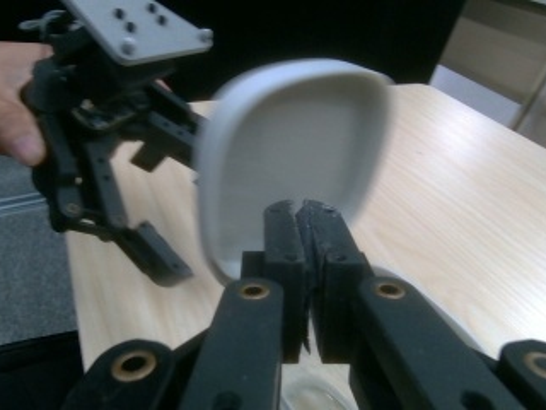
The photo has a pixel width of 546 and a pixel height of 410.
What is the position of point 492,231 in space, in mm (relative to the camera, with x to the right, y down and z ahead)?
(205, 25, 351)

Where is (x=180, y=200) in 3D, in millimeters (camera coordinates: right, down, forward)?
(-81, -4, 323)

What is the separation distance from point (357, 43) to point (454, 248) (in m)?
0.840

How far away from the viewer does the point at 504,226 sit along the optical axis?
360 mm

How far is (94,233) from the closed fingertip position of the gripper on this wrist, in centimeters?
11.6

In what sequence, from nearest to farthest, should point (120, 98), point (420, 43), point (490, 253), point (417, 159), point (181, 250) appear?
point (120, 98), point (181, 250), point (490, 253), point (417, 159), point (420, 43)

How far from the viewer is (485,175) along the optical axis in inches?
16.99

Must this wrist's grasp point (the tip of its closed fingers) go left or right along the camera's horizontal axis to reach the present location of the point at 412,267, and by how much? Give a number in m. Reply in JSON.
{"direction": "right", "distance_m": 0.105}

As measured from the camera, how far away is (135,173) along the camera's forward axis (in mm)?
342

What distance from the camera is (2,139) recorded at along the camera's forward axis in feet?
0.564

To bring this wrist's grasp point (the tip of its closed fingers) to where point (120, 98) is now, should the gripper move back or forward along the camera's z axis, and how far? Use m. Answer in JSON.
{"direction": "forward", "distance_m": 0.074}

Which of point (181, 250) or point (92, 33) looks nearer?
point (92, 33)

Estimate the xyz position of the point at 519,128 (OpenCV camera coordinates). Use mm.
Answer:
(976, -301, 1483)

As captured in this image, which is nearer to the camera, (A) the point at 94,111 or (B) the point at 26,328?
(A) the point at 94,111

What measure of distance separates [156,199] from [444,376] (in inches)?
11.76

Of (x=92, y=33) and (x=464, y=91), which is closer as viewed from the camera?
(x=92, y=33)

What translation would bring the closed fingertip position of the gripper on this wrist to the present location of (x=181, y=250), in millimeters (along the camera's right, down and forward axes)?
(-75, 28, 168)

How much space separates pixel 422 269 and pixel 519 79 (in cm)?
149.4

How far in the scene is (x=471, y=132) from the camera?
517 millimetres

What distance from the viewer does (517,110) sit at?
145.6 centimetres

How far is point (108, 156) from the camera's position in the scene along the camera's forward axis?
196mm

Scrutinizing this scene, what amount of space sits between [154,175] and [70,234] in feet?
0.312

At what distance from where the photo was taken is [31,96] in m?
0.177

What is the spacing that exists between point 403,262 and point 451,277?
3.8 centimetres

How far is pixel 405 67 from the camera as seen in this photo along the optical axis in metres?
1.171

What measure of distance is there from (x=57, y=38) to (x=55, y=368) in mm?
262

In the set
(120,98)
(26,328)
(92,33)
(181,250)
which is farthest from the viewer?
(26,328)
